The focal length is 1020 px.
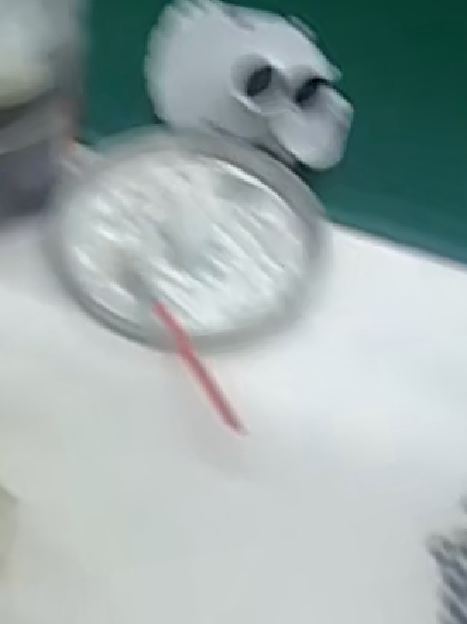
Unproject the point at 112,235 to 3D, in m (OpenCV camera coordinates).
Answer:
(-0.059, -0.038, 0.496)

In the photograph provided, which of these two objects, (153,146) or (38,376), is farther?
(153,146)

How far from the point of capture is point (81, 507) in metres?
0.406

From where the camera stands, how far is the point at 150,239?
498 millimetres

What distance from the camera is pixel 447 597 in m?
0.404

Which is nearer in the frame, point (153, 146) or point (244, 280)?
point (244, 280)

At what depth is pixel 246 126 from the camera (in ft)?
1.778

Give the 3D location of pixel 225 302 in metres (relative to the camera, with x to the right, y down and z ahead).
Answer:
(-0.004, -0.005, 0.479)

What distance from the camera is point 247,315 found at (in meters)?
0.476

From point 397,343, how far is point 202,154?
0.148 metres

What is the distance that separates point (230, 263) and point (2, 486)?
15.8cm

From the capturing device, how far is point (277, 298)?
484mm

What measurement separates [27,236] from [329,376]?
157mm

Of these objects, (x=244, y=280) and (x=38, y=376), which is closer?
(x=38, y=376)

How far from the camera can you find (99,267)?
483 mm

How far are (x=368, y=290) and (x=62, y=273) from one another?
14.6 centimetres

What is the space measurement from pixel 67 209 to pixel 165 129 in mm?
82

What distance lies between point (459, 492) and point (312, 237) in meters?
0.142

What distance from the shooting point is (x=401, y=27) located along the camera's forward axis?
3.977 ft

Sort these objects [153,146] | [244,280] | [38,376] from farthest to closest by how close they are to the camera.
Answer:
[153,146], [244,280], [38,376]

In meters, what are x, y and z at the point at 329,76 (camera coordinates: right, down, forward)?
(0.050, -0.122, 0.530)

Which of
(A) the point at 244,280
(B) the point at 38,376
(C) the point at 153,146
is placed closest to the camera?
(B) the point at 38,376

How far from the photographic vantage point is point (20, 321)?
1.496 ft
